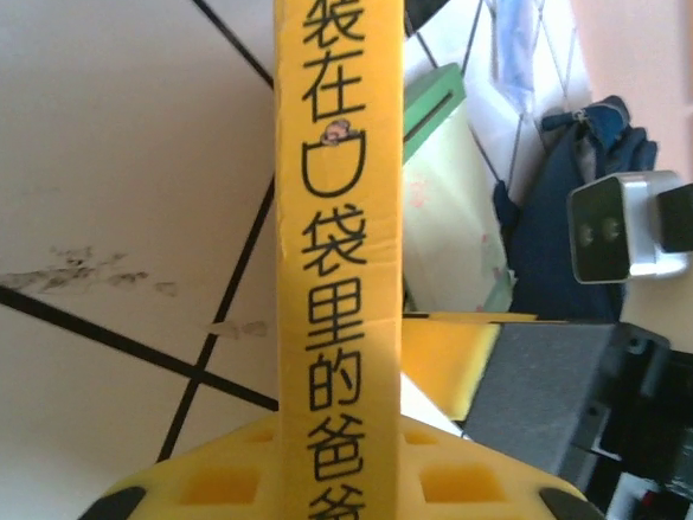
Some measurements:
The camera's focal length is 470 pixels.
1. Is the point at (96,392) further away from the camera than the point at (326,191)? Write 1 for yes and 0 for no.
1
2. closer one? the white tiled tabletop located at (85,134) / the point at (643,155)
the white tiled tabletop located at (85,134)
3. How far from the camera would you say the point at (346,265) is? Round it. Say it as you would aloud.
five centimetres
